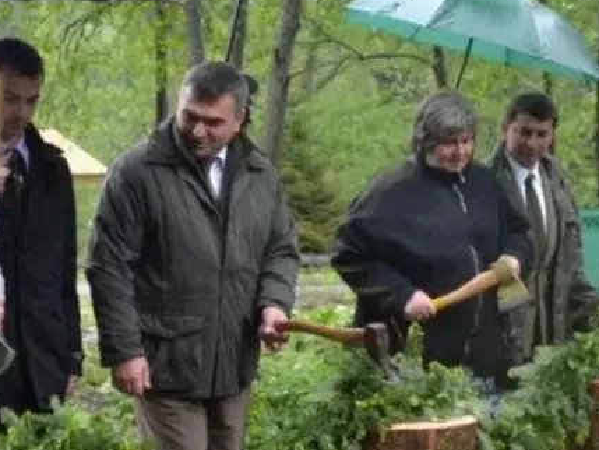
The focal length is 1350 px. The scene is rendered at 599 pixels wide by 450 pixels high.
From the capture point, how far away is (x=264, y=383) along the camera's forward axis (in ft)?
29.6

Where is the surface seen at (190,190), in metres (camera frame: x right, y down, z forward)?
(-0.35, -0.11, 4.37)

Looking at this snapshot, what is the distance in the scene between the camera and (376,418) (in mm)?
4012

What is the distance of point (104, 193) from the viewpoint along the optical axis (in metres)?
4.35

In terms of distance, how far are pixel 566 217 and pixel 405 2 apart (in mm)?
1601

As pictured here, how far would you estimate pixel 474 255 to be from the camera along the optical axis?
5.28 m

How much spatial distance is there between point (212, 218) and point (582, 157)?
1048 centimetres

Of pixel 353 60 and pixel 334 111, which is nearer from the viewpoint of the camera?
pixel 353 60

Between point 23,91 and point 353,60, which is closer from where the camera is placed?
point 23,91

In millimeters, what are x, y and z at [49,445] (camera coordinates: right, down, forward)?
(-594, 523, 3158)

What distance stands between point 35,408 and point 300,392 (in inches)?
36.2

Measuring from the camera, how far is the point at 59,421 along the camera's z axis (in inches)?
127

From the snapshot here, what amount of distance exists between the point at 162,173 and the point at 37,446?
142 cm

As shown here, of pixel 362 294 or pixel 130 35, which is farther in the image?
pixel 130 35

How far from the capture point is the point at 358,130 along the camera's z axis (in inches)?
822

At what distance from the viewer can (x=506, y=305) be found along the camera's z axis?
16.5ft

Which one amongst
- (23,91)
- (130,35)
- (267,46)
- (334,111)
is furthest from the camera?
(334,111)

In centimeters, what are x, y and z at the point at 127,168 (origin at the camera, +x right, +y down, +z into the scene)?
(-55, -18, 432)

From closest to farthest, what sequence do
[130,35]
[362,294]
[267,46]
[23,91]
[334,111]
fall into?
1. [23,91]
2. [362,294]
3. [130,35]
4. [267,46]
5. [334,111]

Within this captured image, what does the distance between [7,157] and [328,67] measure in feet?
65.3

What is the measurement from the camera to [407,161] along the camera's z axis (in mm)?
5363

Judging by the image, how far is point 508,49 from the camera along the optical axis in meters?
7.10

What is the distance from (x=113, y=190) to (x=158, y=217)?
0.17m
